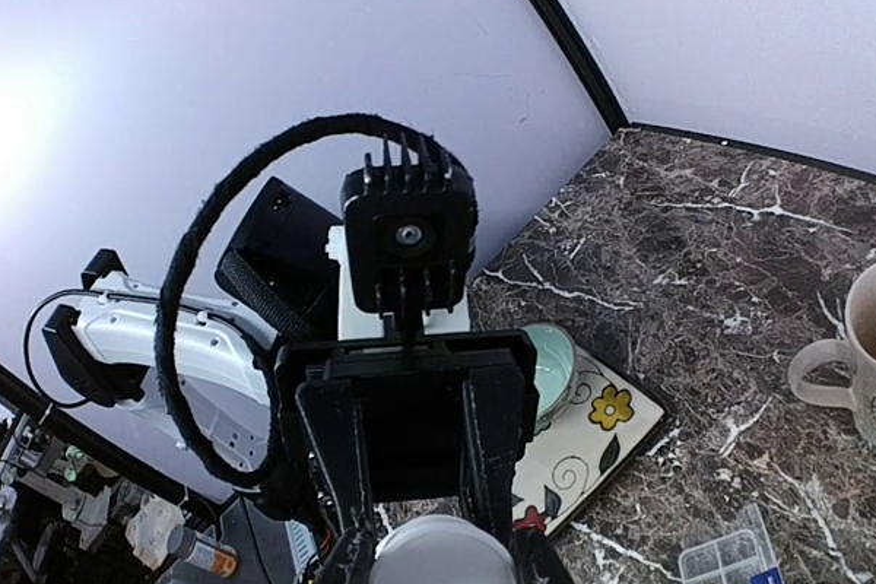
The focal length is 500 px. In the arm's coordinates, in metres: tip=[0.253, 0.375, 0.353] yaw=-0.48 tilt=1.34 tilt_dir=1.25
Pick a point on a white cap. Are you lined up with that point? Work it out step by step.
White cap: pixel (443, 580)
Going straight down, the gripper lands at: (442, 549)
Error right in the image: about 0.007 m
Error up in the image: about -0.010 m
Image right, in the arm's axes = (cos(yaw), sin(yaw)) = (cos(-0.48), sin(-0.48)) = (0.887, -0.462)
Image up, in the arm's axes = (-sin(yaw), cos(yaw)) = (0.462, 0.887)
Move = error right * image right + error up * image up = 0.007 * (0.887, -0.462) + (-0.010) * (0.462, 0.887) = (0.002, -0.012) m
New position = tip + move = (0.253, 0.375) + (0.002, -0.012) = (0.255, 0.363) m
Length of the move = sqrt(0.002^2 + (-0.012)^2) = 0.012 m
Lined up (within 0.02 m)? 0.012 < 0.02, so yes
